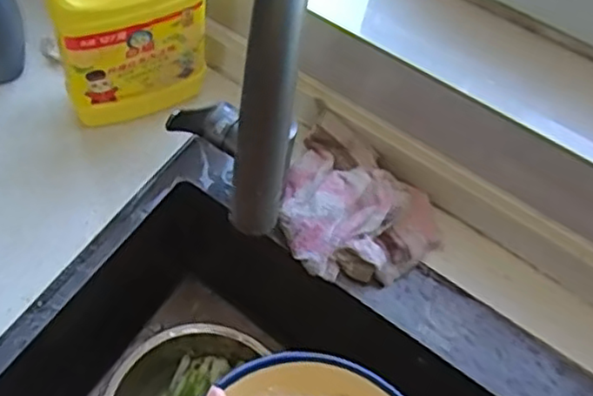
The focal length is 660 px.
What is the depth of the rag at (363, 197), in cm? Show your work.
Endpoints: (305, 136), (433, 250)
Actual size ≈ 15.9 cm
Apparent size = sqrt((433 - 305)^2 + (250 - 136)^2) = 171 px
Depth = focal length * actual size / apparent size = 660 * 15.9 / 171 = 61.4 cm
